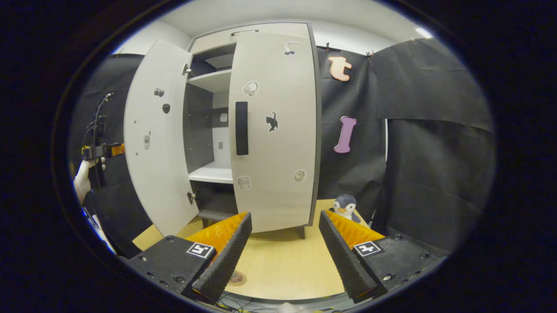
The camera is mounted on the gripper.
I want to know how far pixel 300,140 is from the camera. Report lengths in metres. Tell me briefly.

About 0.409 metres from the camera.

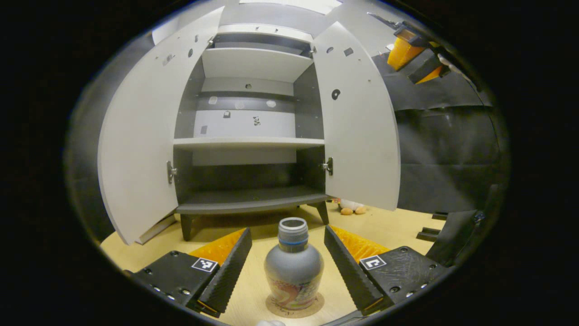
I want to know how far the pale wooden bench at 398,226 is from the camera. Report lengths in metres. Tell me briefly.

About 0.364 metres from the camera.

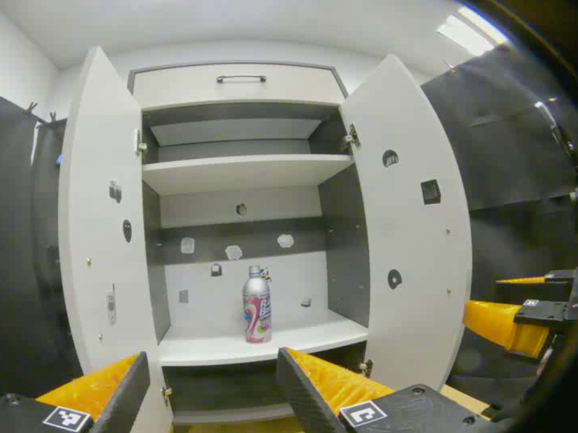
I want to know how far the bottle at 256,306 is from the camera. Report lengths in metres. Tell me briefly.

About 0.513 metres from the camera.

